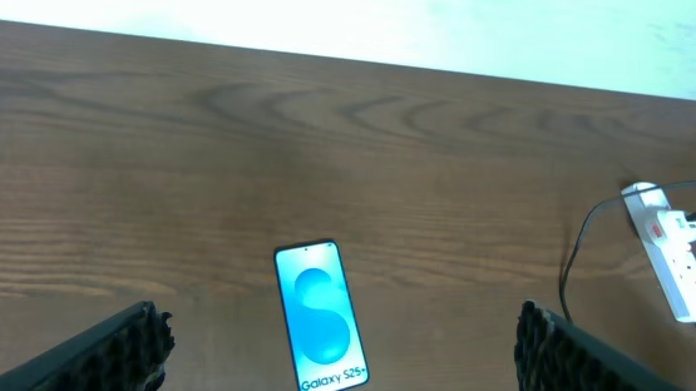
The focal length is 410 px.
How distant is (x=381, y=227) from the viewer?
517 millimetres

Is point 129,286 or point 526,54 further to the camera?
point 526,54

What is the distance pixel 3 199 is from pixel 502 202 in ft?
1.979

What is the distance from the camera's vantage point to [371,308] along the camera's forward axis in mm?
470

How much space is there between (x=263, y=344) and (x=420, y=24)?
1.531 ft

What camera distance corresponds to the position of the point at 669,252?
0.578 m

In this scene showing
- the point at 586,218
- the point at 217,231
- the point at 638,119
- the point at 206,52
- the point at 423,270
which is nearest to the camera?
the point at 217,231

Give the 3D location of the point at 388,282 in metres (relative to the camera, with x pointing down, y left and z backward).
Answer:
(0.103, -0.048, -0.488)

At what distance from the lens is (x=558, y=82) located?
722mm

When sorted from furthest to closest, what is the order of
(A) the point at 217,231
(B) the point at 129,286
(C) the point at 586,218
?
1. (C) the point at 586,218
2. (A) the point at 217,231
3. (B) the point at 129,286

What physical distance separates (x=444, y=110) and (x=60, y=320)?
0.548m

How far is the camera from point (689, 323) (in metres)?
0.566

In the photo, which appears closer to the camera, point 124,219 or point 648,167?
point 124,219

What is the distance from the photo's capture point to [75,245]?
16.63 inches

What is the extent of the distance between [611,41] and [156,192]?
0.710 metres

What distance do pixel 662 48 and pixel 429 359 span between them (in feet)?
2.108

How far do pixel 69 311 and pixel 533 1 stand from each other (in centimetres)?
67.3

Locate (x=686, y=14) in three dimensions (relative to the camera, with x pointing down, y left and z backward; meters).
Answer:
(-0.273, -0.510, -0.602)

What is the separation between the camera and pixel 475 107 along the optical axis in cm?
64.8

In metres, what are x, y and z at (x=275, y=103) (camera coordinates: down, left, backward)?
(-0.127, 0.100, -0.557)

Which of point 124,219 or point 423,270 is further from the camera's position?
point 423,270

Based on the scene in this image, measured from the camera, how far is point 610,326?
535mm

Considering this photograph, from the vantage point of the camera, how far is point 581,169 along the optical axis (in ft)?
2.115
